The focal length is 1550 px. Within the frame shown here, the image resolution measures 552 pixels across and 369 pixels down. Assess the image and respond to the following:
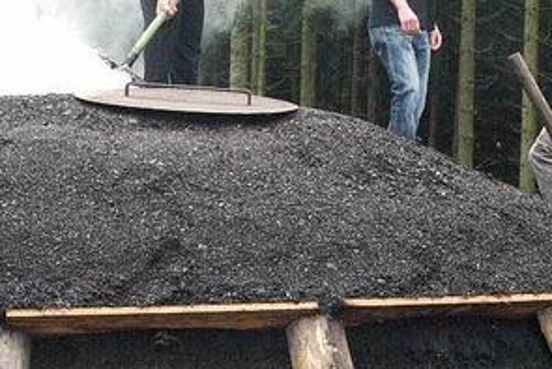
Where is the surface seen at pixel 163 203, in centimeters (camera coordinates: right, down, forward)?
(-50, 8, 687)

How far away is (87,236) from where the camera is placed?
6.59 metres

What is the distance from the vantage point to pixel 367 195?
738 cm

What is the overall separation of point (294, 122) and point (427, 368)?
205cm

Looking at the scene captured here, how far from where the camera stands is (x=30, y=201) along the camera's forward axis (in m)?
6.83

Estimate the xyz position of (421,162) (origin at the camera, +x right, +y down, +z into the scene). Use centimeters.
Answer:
(76, -12, 810)

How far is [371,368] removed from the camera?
6486 mm

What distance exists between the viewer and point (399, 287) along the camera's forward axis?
658 cm

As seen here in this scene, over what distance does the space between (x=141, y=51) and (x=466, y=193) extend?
2407 millimetres

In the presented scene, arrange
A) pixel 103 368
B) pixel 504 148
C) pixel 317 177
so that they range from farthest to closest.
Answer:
pixel 504 148, pixel 317 177, pixel 103 368

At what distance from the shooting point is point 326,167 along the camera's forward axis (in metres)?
7.60

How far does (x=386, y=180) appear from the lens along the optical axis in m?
7.66

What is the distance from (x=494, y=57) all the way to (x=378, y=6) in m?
24.4

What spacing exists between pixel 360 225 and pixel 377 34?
2.77 m

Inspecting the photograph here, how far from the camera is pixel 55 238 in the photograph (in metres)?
6.57

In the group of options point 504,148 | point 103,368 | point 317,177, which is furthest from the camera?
point 504,148

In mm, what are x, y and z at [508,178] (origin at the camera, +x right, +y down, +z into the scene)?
(5326, -130, 35564)

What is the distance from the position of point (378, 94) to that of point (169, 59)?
82.7 ft

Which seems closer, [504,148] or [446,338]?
[446,338]

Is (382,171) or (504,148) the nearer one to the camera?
(382,171)

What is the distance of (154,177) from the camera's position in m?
7.05

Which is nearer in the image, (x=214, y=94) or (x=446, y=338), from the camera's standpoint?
(x=446, y=338)

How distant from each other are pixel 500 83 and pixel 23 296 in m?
29.4
